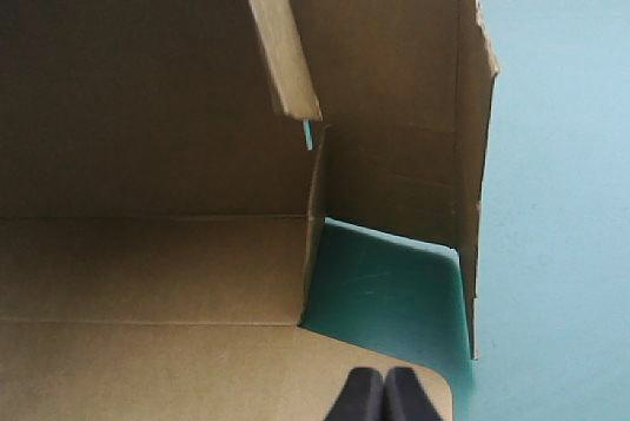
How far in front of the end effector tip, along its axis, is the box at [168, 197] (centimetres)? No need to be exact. 28
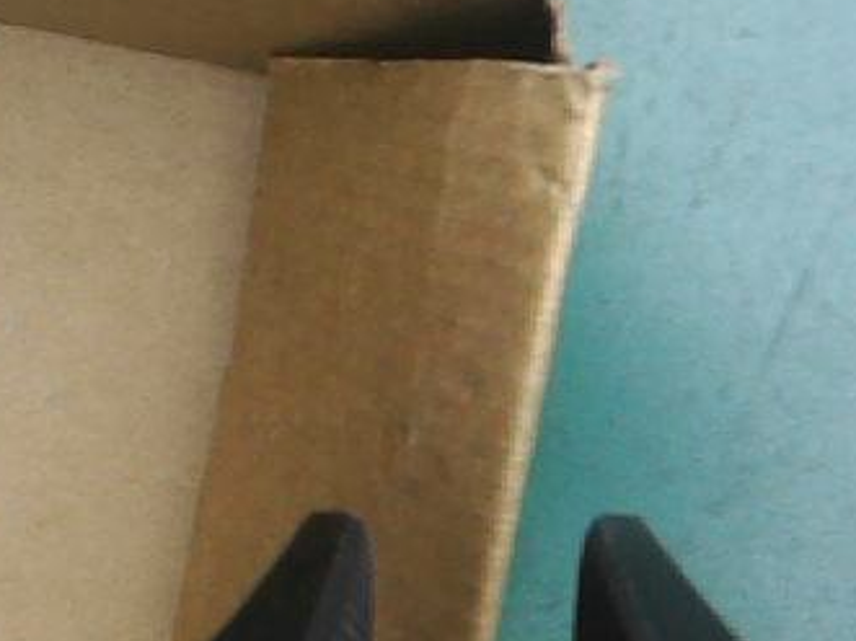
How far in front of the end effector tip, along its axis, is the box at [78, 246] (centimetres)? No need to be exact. 13
